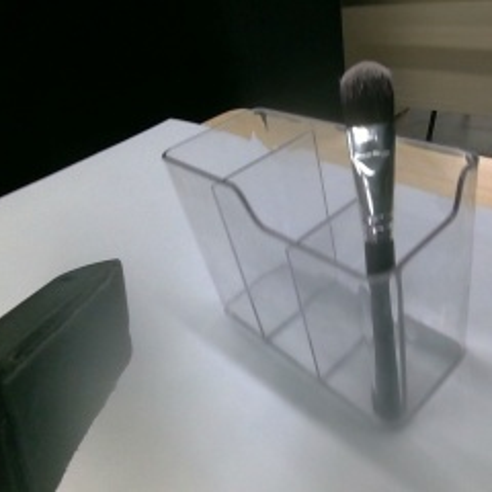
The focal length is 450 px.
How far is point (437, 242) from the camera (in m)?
0.146
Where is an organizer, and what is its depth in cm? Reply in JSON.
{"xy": [259, 169], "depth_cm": 19.4}
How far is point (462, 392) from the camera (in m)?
0.191
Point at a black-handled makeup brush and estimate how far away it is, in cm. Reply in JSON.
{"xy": [365, 83], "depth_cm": 17.0}
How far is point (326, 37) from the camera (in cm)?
119.6
